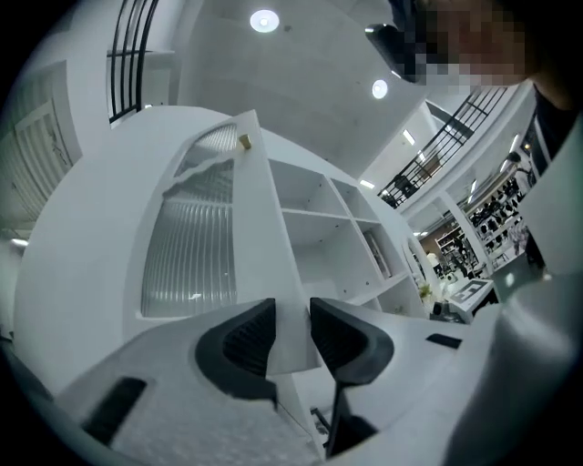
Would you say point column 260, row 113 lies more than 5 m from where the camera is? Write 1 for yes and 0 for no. 0
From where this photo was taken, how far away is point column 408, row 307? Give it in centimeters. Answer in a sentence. From where the picture was taken, point column 408, row 307 is about 53.4 cm away.
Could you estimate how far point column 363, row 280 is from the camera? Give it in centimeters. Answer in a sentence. Along the camera's viewing axis, point column 363, row 280 is 49.7 cm out.
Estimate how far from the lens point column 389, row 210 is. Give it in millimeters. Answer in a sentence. Point column 389, row 210 sits 1830 mm from the camera.
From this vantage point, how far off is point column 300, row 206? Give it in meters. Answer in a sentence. Point column 300, row 206 is at a depth of 0.848 m.
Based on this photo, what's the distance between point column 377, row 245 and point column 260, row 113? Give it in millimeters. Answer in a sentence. The 3D distance between point column 377, row 245 and point column 260, row 113 comes to 4450 mm.
